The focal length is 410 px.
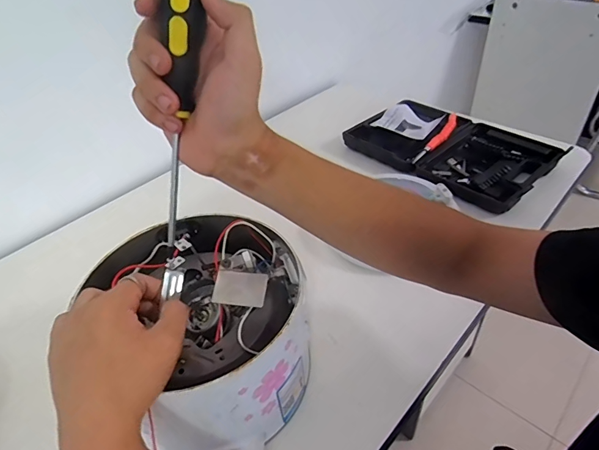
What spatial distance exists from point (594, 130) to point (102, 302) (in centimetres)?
216.7

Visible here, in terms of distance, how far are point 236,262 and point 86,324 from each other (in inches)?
5.53

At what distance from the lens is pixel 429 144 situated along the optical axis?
2.431 ft

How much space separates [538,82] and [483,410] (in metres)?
1.052

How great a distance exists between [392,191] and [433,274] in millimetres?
89

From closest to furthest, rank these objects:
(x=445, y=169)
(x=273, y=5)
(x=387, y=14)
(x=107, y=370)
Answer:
(x=107, y=370) < (x=445, y=169) < (x=387, y=14) < (x=273, y=5)

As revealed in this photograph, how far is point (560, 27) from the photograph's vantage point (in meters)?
1.206

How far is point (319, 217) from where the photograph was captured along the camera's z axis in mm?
359

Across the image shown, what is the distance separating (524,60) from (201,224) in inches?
52.23

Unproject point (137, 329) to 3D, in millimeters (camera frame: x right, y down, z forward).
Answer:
(-120, 78, 304)

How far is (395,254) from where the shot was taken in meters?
0.377

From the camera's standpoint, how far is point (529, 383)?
3.576 feet

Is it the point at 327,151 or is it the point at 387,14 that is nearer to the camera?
the point at 327,151

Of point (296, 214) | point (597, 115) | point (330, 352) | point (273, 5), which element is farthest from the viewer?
point (597, 115)

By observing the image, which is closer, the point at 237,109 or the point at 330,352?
the point at 237,109

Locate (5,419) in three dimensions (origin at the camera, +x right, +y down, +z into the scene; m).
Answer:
(-0.313, 0.207, 0.437)

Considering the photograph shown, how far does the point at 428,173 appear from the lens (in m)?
0.688

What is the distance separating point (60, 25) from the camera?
0.974 meters

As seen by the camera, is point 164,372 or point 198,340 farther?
point 198,340

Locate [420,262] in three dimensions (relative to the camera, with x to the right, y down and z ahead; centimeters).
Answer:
(11.3, 3.5, 38.3)

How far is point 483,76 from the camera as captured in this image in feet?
4.708

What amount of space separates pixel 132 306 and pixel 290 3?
60.37 inches

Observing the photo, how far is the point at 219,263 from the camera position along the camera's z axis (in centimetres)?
39.8
